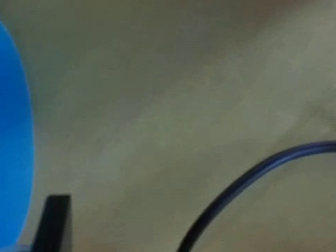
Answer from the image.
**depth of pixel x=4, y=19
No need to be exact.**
Roughly 7 in.

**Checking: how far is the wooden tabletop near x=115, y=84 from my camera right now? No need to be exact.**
The wooden tabletop near x=115, y=84 sits about 8 in away.

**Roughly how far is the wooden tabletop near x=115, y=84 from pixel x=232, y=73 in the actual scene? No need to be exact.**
About 2 in.

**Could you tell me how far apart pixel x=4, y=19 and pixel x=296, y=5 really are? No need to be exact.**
Looks like 4 in.

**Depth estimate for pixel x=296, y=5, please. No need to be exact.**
Somewhere near 8 in.

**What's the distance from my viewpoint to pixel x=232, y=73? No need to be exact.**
That's 8 in.

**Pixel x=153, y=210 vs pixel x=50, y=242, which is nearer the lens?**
Pixel x=50, y=242 is nearer the lens.

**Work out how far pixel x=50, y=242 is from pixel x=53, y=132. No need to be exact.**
It comes to 4 in.

